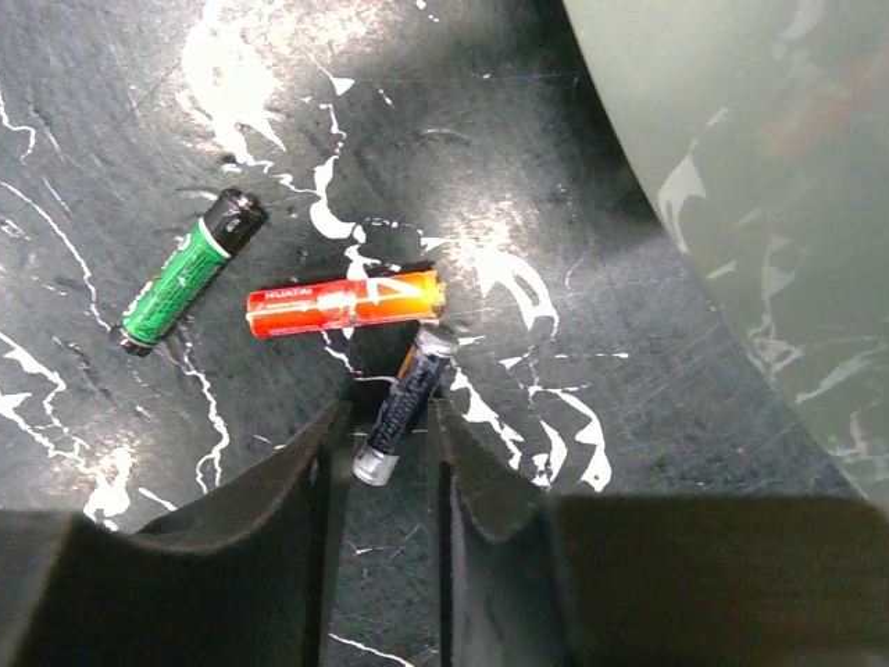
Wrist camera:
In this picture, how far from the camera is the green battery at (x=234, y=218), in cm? 12.5 cm
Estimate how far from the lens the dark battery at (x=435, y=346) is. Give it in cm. 13.9 cm
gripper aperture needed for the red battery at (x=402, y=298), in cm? 1.0 cm
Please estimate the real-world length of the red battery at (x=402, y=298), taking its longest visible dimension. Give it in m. 0.043 m
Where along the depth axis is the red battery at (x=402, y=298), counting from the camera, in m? 0.132 m
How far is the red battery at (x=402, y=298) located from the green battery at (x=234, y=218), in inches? 1.5 in
